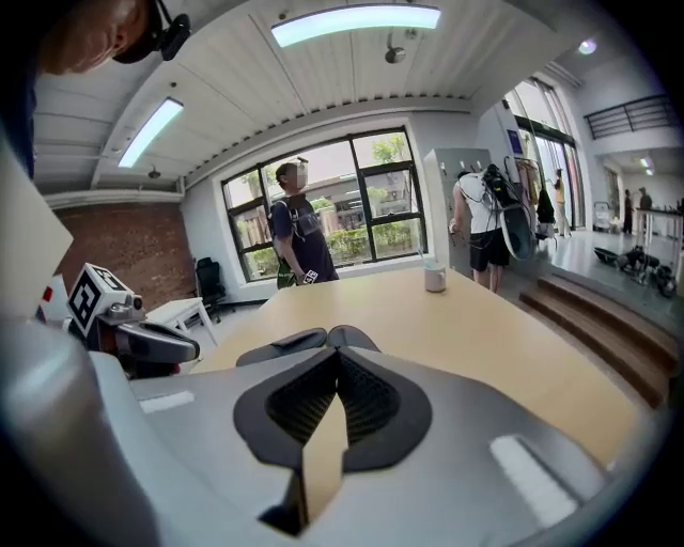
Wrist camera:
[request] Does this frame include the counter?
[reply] Yes
